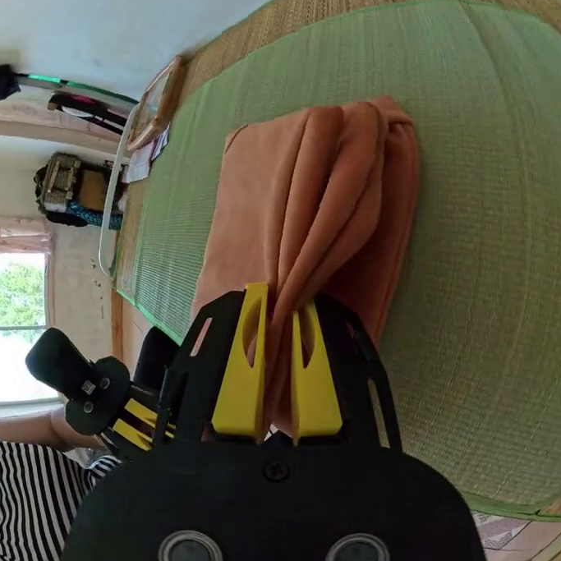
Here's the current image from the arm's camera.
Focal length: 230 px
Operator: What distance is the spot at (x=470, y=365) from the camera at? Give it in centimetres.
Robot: roughly 16.0 centimetres
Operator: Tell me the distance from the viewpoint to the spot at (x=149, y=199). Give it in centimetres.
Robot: roughly 68.0 centimetres
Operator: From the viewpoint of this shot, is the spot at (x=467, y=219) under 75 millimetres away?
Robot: no
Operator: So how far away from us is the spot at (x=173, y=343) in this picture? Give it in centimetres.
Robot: roughly 52.8 centimetres
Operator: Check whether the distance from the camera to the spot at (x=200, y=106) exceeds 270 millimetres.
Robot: yes
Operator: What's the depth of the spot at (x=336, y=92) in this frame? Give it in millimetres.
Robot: roughly 265 millimetres
